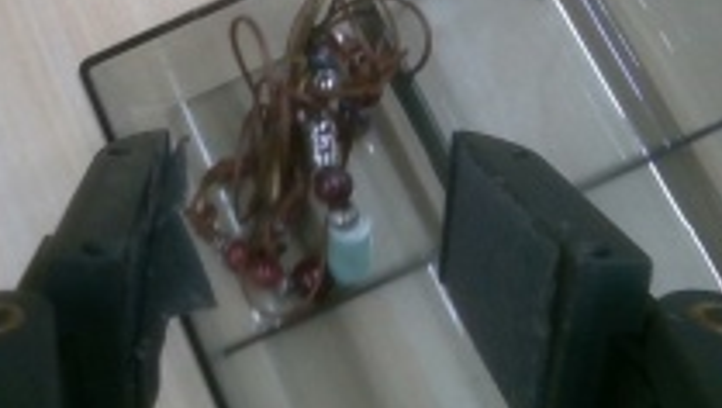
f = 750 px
How far is the spot at (416,364) from me, looking through this camera?
Options: 9.0 cm | 4.5 cm | 17.9 cm | 2.3 cm
=> 17.9 cm
What's the z-distance of the spot at (350,98) from the camera?
Options: 15.0 cm | 7.8 cm
=> 15.0 cm
Need depth of the spot at (157,77) from the camera.
Options: 10.4 cm | 16.2 cm | 38.9 cm | 25.1 cm
=> 16.2 cm
